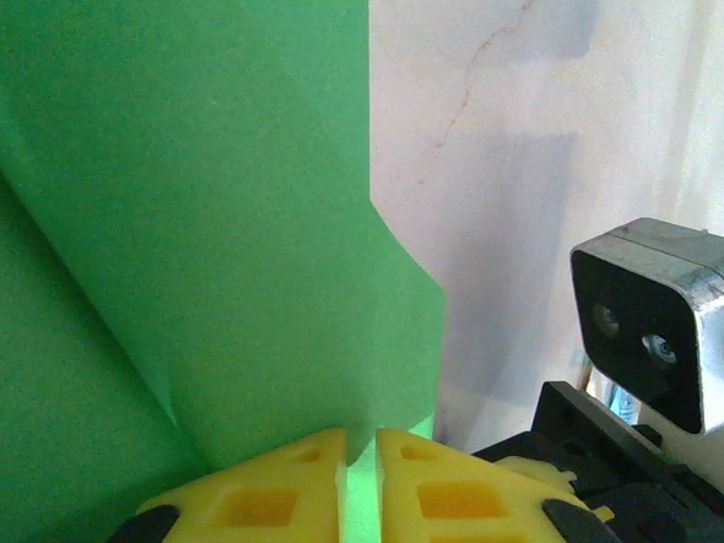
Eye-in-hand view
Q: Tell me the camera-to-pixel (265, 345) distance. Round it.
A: Maybe 8 cm.
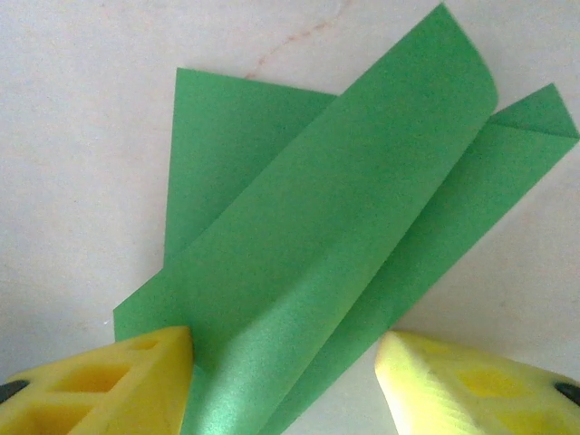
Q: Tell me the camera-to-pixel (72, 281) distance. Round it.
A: Maybe 12 cm.
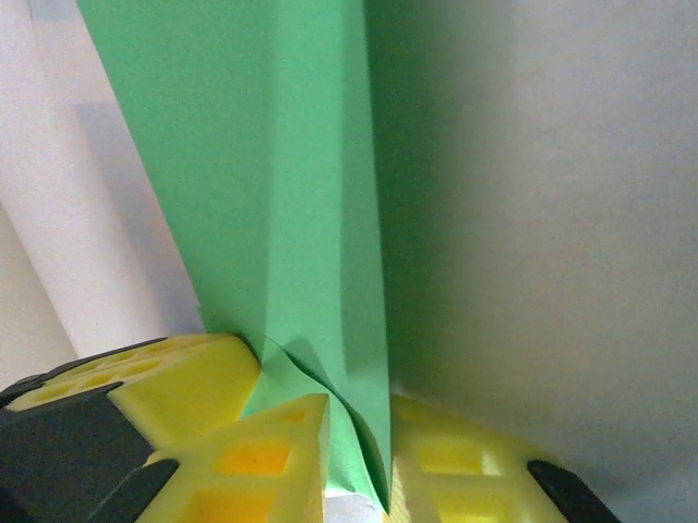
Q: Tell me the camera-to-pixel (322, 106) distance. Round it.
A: Maybe 7 cm.
